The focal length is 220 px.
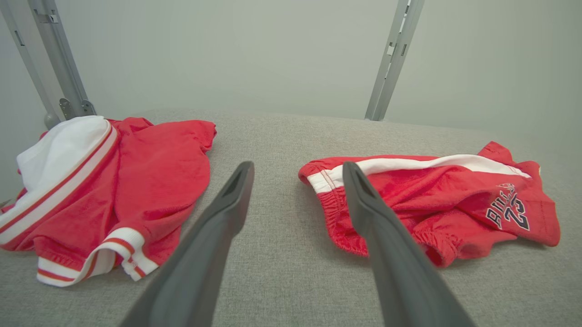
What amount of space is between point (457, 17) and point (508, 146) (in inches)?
17.93

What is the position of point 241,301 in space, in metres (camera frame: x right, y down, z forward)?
(-0.038, 0.114, 0.171)

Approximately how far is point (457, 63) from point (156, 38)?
970 millimetres

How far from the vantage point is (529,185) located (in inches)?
10.39

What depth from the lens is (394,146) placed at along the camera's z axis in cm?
37.9

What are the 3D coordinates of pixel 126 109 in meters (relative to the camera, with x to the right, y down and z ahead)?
(-0.577, -0.164, 0.767)

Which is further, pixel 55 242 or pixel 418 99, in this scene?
pixel 418 99

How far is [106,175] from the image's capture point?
0.744 feet

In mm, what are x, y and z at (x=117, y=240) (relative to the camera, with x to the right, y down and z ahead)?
(-114, 56, 142)

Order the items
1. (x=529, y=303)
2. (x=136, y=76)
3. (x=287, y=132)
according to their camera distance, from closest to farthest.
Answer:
(x=529, y=303)
(x=287, y=132)
(x=136, y=76)

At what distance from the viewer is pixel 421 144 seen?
401mm

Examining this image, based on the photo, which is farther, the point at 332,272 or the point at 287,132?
the point at 287,132

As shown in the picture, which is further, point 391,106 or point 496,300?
point 391,106

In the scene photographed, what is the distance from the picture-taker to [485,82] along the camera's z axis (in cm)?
76.7

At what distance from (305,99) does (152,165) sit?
2.013ft

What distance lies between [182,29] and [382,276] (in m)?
0.787

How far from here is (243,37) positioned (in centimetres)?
66.3

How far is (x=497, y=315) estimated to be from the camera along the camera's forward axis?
177 millimetres

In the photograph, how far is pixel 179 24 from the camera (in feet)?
2.081

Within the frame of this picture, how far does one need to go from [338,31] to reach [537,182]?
23.54 inches

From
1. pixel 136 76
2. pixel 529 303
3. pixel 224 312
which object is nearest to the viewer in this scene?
pixel 224 312

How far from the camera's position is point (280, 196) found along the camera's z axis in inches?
10.11

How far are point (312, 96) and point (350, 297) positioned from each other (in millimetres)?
680
